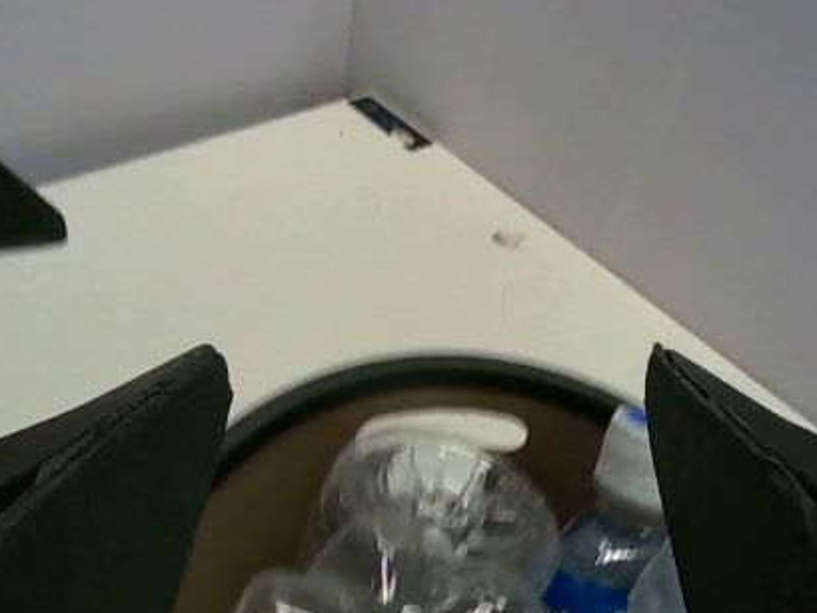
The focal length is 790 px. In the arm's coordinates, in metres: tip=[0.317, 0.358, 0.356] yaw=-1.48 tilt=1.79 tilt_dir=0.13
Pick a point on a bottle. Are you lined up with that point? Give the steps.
Bottle: pixel (608, 548)
Where the gripper would land if it went straight down: below the picture
Gap right in the picture ≈ 0.067 m
Gap up in the picture ≈ 0.031 m
Picture right, in the arm's axes = (cos(yaw), sin(yaw)) = (cos(-1.48), sin(-1.48)) = (0.091, -0.996)
Picture up, in the arm's axes = (-sin(yaw), cos(yaw)) = (0.996, 0.091)
Move = gap right × picture right + gap up × picture up = 0.067 × (0.091, -0.996) + 0.031 × (0.996, 0.091) = (0.037, -0.064) m
Target = tip + move = (0.317, 0.358) + (0.037, -0.064) = (0.354, 0.294) m
Length of the move = √(0.037² + (-0.064)²) = 0.074 m
Lined up (within 0.02 m)? 0.074 ≥ 0.02, so no
